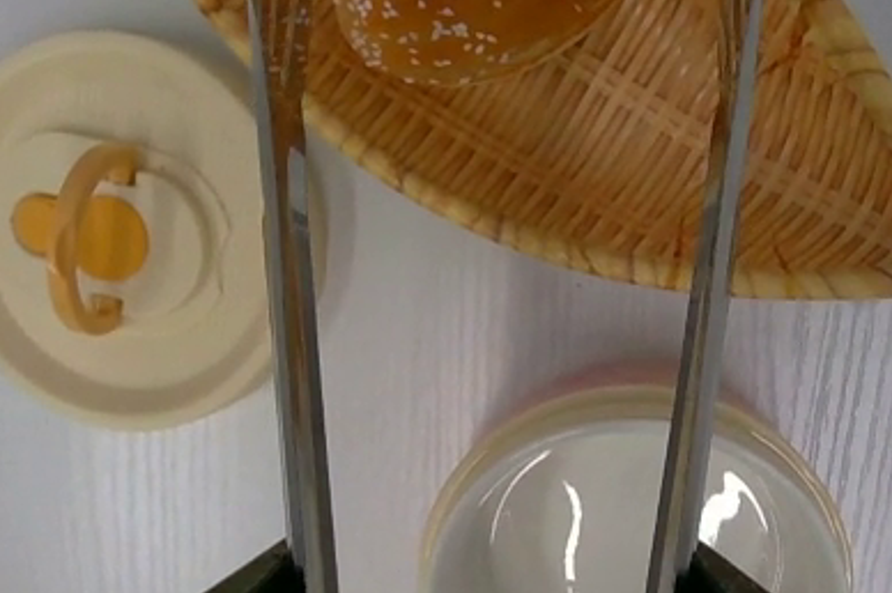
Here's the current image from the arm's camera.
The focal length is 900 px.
Input: Should the camera swing right or left to carry the empty white lunch box bowl at (580, 541) away from the centre of the view?
Output: left
Input: To drag the boat-shaped dish at (819, 173) away from the centre of the photo, which way should it be pulled, right or left?
Output: right
